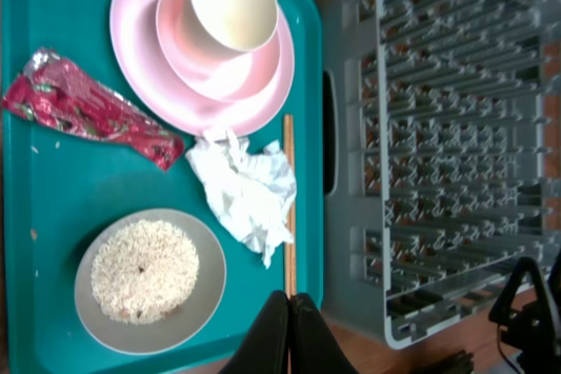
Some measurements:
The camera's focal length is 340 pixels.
(1) Compared with the teal tray at column 77, row 184, is the pink plate at column 189, row 111 further right or left in the photo?
a: right
b: left
Solution: a: right
(2) If the robot picked up the red wrapper, would it need to carry it left or right to reach the pink plate at column 189, row 111?
a: left
b: right
Solution: b: right
(3) To be placed on the pink plate at column 189, row 111, does the teal tray at column 77, row 184 have to go down or up in the frame?
a: up
b: down
Solution: a: up
(4) The red wrapper is the goal: which vertical direction on screen gets the teal tray at column 77, row 184 there?
a: up
b: down
Solution: a: up
(5) Would going 12cm forward take the gripper's fingertips beyond the red wrapper?
a: Yes
b: No
Solution: b: No
